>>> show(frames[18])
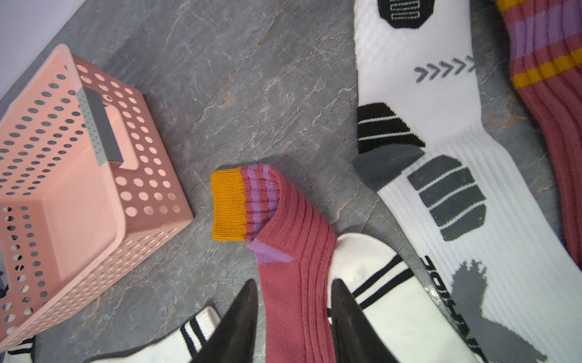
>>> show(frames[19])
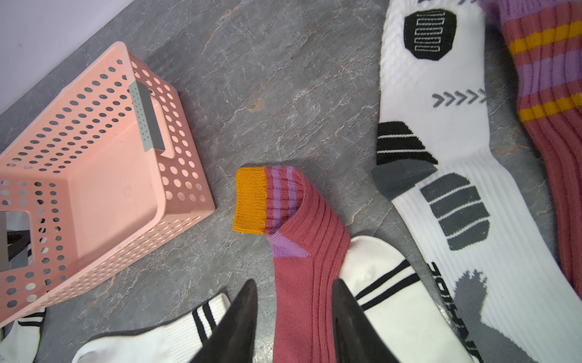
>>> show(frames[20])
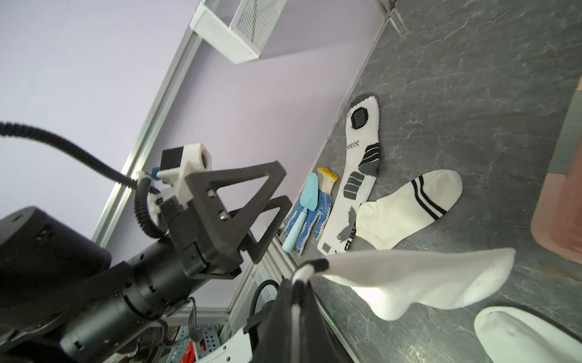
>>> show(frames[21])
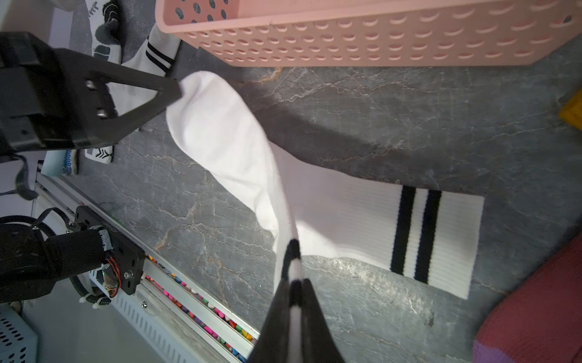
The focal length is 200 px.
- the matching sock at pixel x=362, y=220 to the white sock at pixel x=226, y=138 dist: 14cm
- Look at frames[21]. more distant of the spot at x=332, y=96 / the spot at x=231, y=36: The spot at x=332, y=96
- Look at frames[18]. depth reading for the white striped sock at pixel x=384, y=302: 17cm
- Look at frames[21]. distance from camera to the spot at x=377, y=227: 18cm
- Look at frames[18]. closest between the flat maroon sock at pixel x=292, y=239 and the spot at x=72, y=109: The flat maroon sock at pixel x=292, y=239
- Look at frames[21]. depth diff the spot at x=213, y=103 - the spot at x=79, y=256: -12cm
